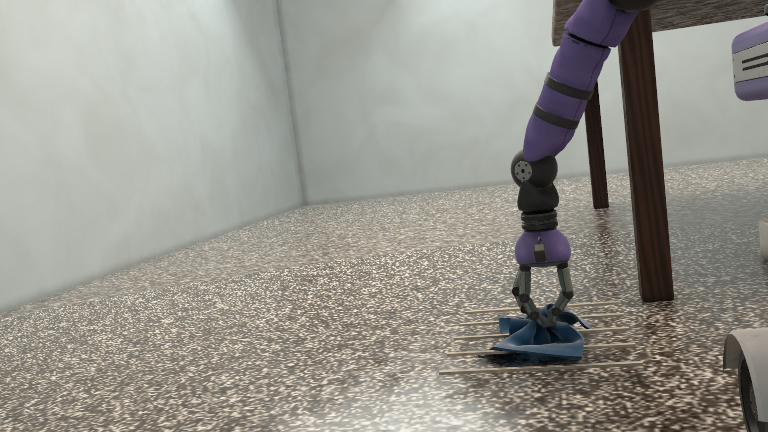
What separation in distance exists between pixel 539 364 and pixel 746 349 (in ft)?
1.507

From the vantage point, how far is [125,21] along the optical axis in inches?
121.02

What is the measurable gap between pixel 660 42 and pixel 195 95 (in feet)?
9.100

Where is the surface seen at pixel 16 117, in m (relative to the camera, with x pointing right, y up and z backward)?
(-1.216, 0.326, -2.387)

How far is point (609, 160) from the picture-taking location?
4.540 meters

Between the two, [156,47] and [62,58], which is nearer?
[62,58]

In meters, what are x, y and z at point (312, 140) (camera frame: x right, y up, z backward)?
(-0.491, 0.518, -4.950)

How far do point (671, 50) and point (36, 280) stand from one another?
12.196 feet

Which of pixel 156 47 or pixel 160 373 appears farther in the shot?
pixel 156 47

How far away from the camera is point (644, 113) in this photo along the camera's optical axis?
4.582 feet

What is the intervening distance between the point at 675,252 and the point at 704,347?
0.807m

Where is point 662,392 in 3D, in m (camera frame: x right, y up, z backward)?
(0.380, -0.241, -0.984)

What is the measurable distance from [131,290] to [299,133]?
2.728 meters

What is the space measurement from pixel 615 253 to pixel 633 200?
58.4 centimetres

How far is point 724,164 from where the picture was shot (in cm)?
421.1

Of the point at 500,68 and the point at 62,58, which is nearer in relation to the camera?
the point at 62,58

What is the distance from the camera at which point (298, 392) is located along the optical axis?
1169 millimetres

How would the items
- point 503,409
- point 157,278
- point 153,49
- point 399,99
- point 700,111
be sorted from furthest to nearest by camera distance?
point 399,99, point 700,111, point 153,49, point 157,278, point 503,409

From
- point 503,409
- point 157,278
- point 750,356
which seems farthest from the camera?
point 157,278

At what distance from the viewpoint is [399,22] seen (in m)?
4.716

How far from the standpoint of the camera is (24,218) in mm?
2378

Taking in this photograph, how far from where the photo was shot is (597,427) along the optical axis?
2.952 ft

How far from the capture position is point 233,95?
4.068 meters
